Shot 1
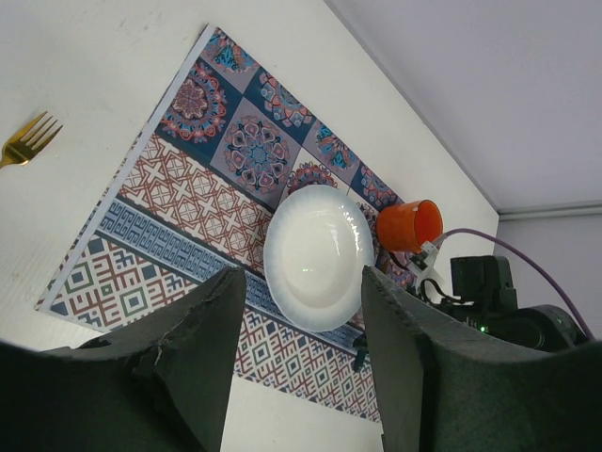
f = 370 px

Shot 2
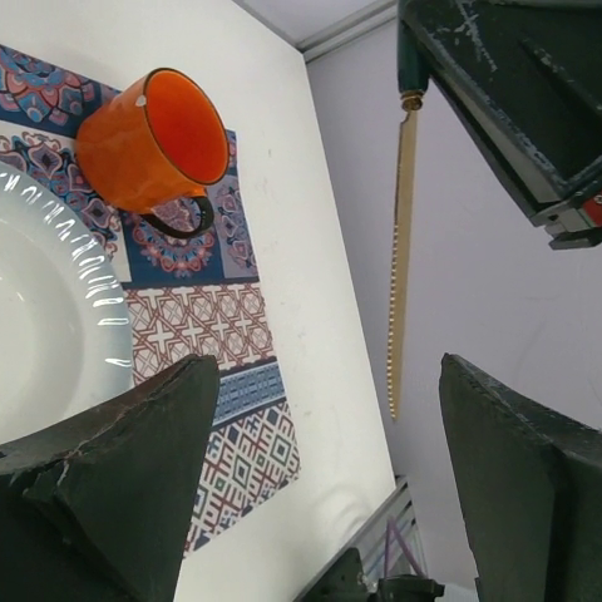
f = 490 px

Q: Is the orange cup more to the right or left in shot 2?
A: left
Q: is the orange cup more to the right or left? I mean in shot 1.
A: right
